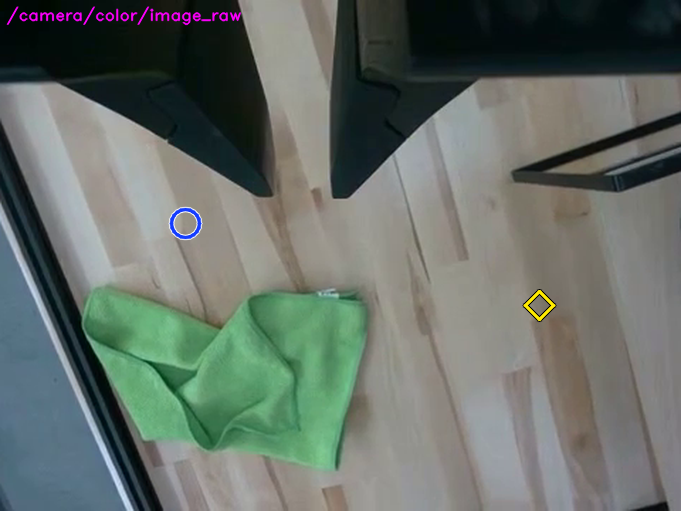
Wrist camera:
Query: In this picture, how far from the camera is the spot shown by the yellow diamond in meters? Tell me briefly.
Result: 0.468 m or so.
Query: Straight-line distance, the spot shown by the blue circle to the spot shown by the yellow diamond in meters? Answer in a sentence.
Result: I'd say 0.367 m.
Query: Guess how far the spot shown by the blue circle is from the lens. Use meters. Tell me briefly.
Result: Close to 0.462 m.
